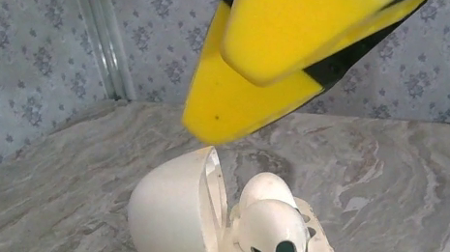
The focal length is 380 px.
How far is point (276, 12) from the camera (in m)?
0.09
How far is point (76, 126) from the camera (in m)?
0.64
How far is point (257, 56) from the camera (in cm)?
9.4
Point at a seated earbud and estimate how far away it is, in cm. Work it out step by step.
Location: (274, 235)
Edge pixels: (238, 227), (307, 241)
Size in the image = √((307 - 238)² + (241 - 227)²) = 70 px
Actual size ≈ 1.3 cm
Depth = focal length × actual size / size in the image = 380 × 1.3 / 70 = 7.1 cm
